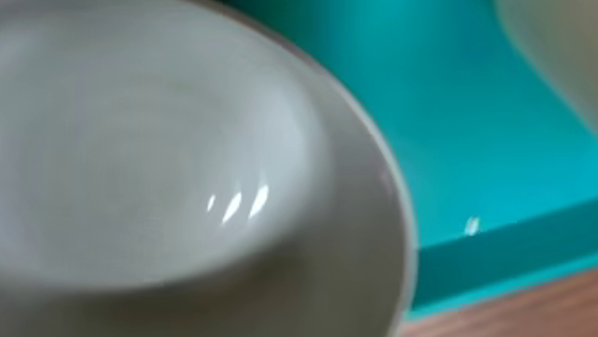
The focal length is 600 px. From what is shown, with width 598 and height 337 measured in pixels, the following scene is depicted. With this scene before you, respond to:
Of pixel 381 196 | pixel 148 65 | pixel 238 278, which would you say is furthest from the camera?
pixel 238 278

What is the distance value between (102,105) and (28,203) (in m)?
0.034

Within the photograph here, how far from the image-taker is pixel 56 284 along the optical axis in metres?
0.175

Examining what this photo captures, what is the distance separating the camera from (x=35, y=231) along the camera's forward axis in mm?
170

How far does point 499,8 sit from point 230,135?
0.076 meters

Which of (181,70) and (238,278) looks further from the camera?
(238,278)

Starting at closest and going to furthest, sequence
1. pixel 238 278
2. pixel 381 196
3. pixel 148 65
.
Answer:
1. pixel 381 196
2. pixel 148 65
3. pixel 238 278

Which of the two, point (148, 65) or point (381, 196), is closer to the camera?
point (381, 196)

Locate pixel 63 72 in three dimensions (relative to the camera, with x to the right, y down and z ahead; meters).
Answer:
(-0.054, -0.022, 0.150)

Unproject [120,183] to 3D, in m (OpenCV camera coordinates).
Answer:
(-0.045, 0.004, 0.166)

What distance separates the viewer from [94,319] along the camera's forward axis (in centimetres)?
17.5

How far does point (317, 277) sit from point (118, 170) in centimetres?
5.8

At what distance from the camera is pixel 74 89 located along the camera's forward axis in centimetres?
15.3

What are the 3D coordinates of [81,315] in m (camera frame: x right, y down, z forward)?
(-0.058, 0.040, 0.175)

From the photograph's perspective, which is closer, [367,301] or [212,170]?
[367,301]

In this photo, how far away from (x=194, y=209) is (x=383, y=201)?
61 mm

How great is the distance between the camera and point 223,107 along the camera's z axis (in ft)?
0.511

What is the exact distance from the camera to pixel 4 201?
0.165 m

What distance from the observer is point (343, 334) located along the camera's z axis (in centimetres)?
14.7

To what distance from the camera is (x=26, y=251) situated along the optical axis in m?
0.172

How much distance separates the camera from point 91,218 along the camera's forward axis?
6.68 inches

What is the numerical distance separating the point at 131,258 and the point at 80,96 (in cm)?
4.8

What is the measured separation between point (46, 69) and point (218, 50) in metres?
0.039
